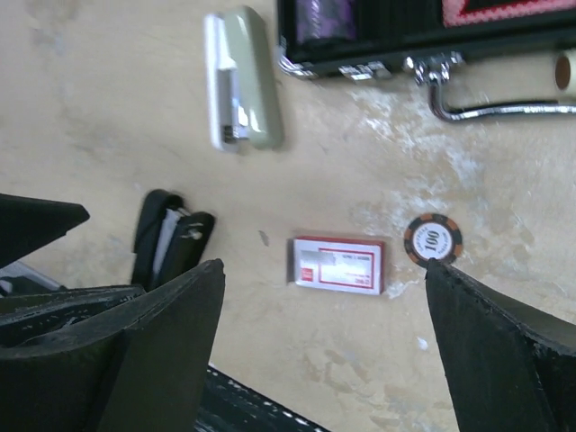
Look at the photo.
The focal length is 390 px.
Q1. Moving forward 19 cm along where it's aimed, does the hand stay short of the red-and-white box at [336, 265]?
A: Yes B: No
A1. B

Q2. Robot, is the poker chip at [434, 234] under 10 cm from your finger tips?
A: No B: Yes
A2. A

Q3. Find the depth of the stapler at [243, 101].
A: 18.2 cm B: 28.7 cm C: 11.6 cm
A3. B

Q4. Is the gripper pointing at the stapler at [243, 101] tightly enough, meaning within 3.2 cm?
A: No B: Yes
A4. A

